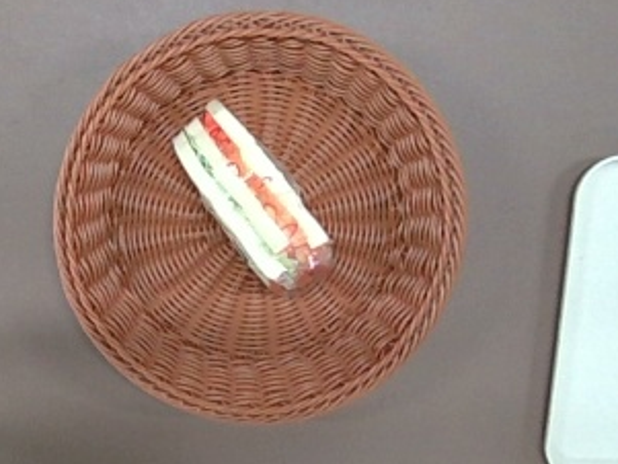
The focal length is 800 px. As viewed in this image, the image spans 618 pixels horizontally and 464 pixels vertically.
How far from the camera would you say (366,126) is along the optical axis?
613 millimetres

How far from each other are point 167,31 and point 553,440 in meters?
0.448

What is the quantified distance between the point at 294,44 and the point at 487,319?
0.874 ft

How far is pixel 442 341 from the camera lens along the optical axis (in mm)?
655

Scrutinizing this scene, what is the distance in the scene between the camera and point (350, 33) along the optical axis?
561 mm

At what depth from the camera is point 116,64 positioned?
0.601m

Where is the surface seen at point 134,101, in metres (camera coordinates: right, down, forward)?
(-0.125, -0.093, 0.568)

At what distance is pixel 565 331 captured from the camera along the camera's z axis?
664 millimetres

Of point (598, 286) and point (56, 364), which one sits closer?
point (56, 364)

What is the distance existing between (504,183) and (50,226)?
1.160ft

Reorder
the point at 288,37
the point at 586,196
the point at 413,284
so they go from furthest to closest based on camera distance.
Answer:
the point at 586,196, the point at 413,284, the point at 288,37

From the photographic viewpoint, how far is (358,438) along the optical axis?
65.6 centimetres

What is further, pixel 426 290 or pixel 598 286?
pixel 598 286

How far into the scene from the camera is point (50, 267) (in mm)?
610

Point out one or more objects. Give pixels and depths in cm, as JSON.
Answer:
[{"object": "sandwich", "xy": [249, 191], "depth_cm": 52.8}]

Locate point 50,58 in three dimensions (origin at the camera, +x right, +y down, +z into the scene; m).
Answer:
(-0.195, -0.131, 0.594)

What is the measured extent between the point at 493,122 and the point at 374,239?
126mm

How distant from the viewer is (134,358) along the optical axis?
579 mm
